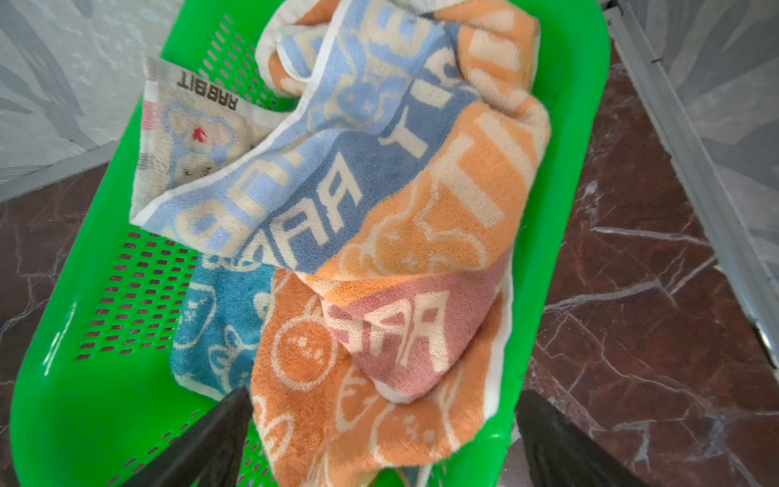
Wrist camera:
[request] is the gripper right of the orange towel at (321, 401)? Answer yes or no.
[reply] yes
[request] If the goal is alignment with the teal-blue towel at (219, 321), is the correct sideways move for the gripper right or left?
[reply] left
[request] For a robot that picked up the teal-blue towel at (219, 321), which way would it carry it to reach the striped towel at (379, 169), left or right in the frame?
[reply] right
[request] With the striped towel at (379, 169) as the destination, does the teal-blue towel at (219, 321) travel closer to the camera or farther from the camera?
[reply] closer
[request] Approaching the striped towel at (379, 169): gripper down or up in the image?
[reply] up
